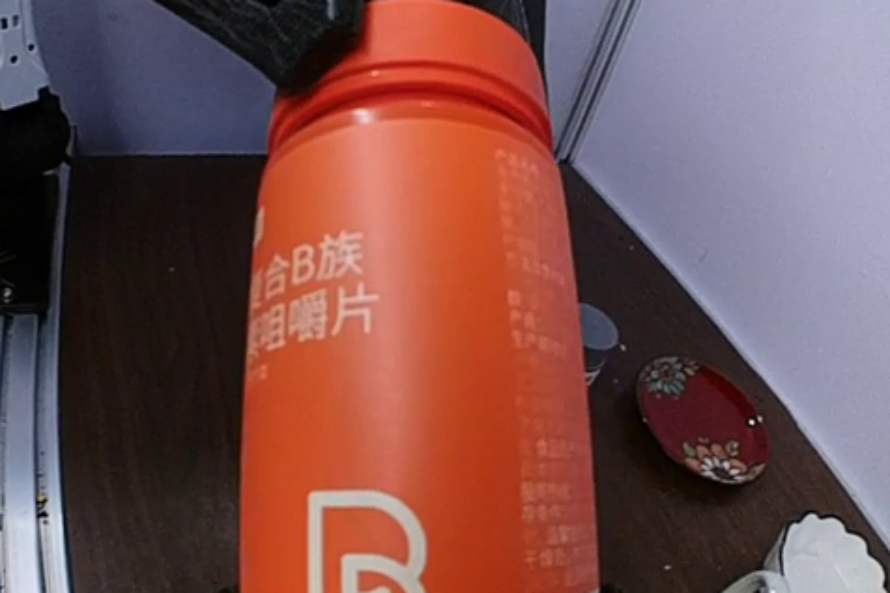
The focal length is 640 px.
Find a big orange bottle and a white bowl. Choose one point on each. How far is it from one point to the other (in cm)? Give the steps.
Big orange bottle: at (421, 526), depth ≈ 6.6 cm
White bowl: at (827, 565), depth ≈ 43.8 cm
Offset across the image ≈ 43.1 cm
Depth offset = 43.8 - 6.6 = 37.2 cm
Total distance = sqrt(offset across the image^2 + depth offset^2) = sqrt(43.1^2 + 37.2^2) = 56.9 cm
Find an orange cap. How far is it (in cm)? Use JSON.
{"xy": [421, 45], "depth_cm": 8.7}
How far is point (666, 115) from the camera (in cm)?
80.8
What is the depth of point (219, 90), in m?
0.71
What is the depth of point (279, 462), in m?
0.07
